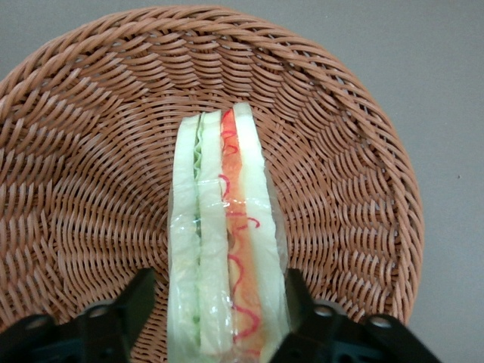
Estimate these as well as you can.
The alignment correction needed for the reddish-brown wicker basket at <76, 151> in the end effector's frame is 4 inches to the left and 3 inches up.
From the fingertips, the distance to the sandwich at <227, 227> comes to 2 inches.
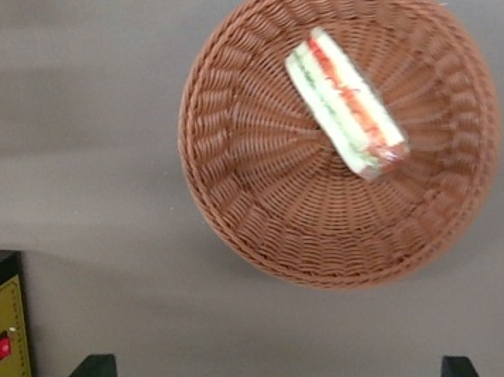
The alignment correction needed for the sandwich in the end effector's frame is 1 inch to the right and 3 inches up.
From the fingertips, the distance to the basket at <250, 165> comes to 16 inches.
